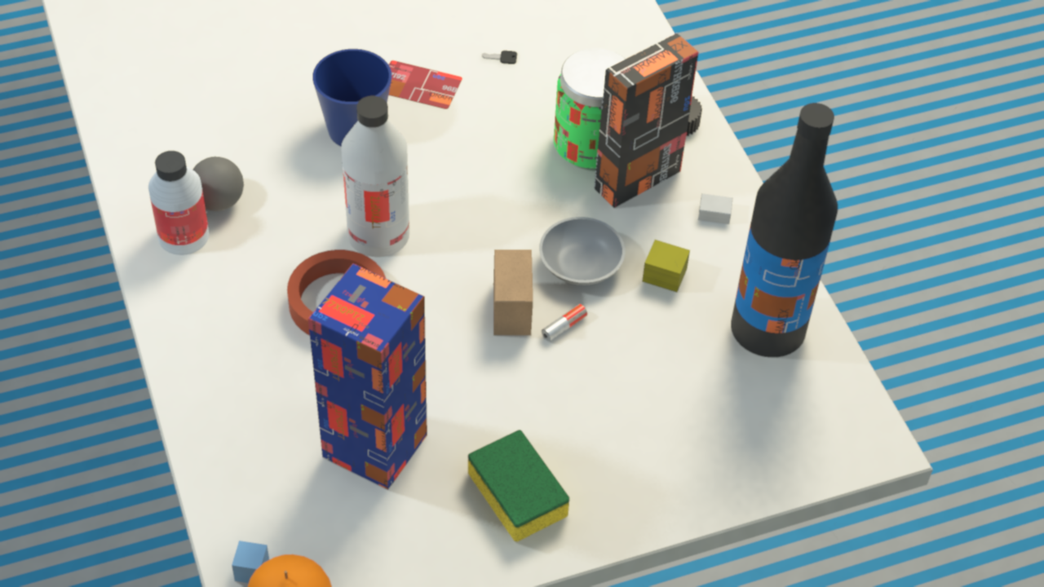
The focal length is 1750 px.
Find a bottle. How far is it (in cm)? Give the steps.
Position in the image: (178, 205)
Endpoints: (152, 206), (203, 198)
Apparent size = sqrt((203 - 152)^2 + (206 - 198)^2) = 52 px
Real size ≈ 5.1 cm
Distance from the camera = focal length * real size / apparent size = 1750 * 5.1 / 52 = 171.6 cm
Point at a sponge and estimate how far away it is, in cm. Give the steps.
Position in the image: (518, 485)
Endpoints: (490, 444), (547, 526)
Apparent size = sqrt((547 - 490)^2 + (526 - 444)^2) = 100 px
Real size ≈ 9.4 cm
Distance from the camera = focal length * real size / apparent size = 1750 * 9.4 / 100 = 164.5 cm
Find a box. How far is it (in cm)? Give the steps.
Position in the image: (370, 374)
Endpoints: (314, 377), (426, 375)
Apparent size = sqrt((426 - 314)^2 + (377 - 375)^2) = 112 px
Real size ≈ 10.2 cm
Distance from the camera = focal length * real size / apparent size = 1750 * 10.2 / 112 = 159.4 cm
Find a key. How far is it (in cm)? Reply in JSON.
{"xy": [502, 57], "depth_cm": 198.4}
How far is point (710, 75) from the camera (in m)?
3.208
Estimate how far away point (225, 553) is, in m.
1.574
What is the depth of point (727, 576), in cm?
255.2
